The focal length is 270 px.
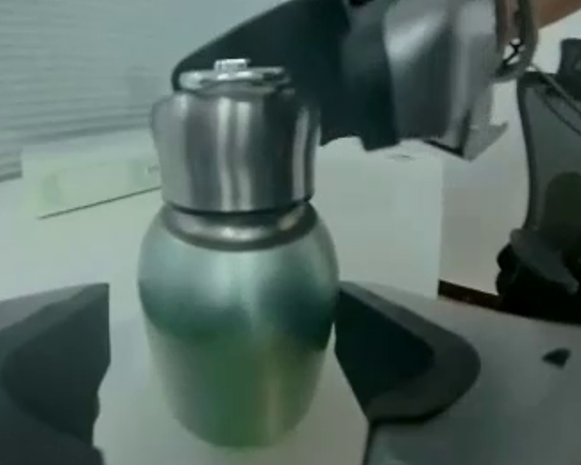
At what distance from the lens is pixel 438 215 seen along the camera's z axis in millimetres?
326

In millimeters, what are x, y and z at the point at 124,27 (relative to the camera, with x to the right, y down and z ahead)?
(-329, -411, 373)

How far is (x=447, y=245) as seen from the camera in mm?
924

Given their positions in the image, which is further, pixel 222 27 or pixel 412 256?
pixel 222 27

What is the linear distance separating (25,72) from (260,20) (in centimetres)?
48.6

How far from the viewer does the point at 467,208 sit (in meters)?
0.851

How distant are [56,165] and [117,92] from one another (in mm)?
316

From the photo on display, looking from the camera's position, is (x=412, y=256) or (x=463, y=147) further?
(x=412, y=256)

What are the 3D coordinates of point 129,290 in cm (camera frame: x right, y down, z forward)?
(-11.5, 4.9, 18.0)

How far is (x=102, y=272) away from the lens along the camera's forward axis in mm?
189

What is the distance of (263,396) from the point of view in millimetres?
81

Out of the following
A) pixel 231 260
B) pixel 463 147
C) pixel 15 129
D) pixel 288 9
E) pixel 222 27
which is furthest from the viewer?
pixel 222 27

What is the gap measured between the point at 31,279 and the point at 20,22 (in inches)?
17.85

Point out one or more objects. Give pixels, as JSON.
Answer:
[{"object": "steel lid", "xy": [233, 140]}]

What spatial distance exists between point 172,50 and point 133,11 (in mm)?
134

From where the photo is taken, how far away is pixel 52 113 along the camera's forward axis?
333 mm

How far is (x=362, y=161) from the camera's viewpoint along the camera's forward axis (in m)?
0.529

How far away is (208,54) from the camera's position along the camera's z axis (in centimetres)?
9.4
